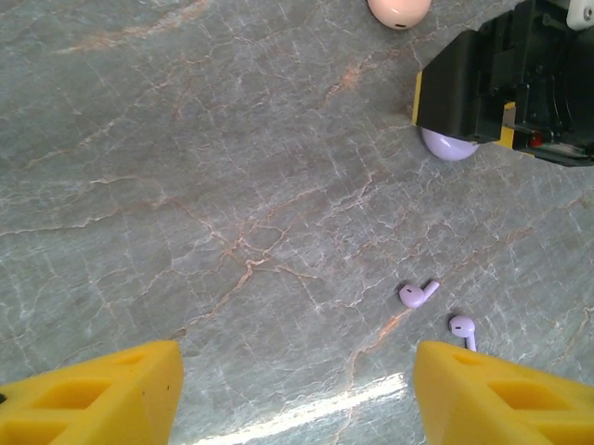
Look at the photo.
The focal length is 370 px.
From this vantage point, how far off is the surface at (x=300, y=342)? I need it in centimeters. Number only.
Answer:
23.5
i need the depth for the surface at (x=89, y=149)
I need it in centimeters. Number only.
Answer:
21.1
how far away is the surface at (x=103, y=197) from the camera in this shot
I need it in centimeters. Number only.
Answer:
21.1
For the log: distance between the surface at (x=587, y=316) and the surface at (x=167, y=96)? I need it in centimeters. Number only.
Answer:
37.2
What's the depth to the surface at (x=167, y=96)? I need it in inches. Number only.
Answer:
8.9
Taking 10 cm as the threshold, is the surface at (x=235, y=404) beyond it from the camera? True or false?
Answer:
True.
